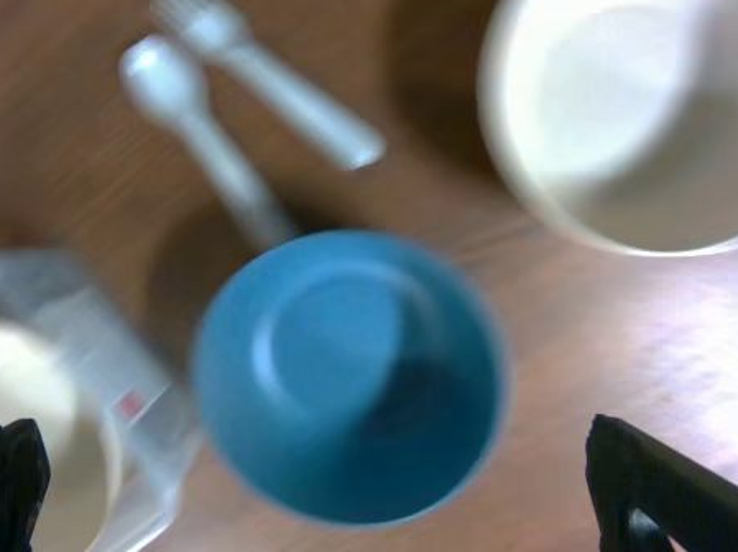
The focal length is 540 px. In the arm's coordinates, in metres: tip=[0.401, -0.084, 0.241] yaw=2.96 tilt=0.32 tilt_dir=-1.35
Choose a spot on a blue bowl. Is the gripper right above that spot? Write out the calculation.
Blue bowl: at (352, 372)
Where the gripper would land: (353, 259)
Error right in the image ≈ 0.001 m
Error up in the image ≈ -0.076 m
Image right, in the arm's axes = (cos(yaw), sin(yaw)) = (cos(2.96), sin(2.96)) = (-0.984, 0.181)
Image up, in the arm's axes = (-sin(yaw), cos(yaw)) = (-0.181, -0.984)
Move = error right × image right + error up × image up = 0.001 × (-0.984, 0.181) + (-0.076) × (-0.181, -0.984) = (0.013, 0.075) m
Goal = tip + move = (0.401, -0.084) + (0.013, 0.075) = (0.414, -0.009) m
Distance to move = √(0.013² + 0.075²) = 0.076 m
Lined up (within 0.02 m)? 0.076 ≥ 0.02, so no
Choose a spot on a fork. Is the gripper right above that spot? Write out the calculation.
Fork: at (193, 12)
Where the gripper would land: (353, 259)
Error right in the image ≈ -0.101 m
Error up in the image ≈ 0.149 m
Image right, in the arm's axes = (cos(yaw), sin(yaw)) = (cos(2.96), sin(2.96)) = (-0.984, 0.181)
Image up, in the arm's axes = (-sin(yaw), cos(yaw)) = (-0.181, -0.984)
Move = error right × image right + error up × image up = -0.101 × (-0.984, 0.181) + 0.149 × (-0.181, -0.984) = (0.072, -0.165) m
Goal = tip + move = (0.401, -0.084) + (0.072, -0.165) = (0.473, -0.249) m
Distance to move = √(0.072² + (-0.165)²) = 0.180 m
Lined up (within 0.02 m)? 0.180 ≥ 0.02, so no
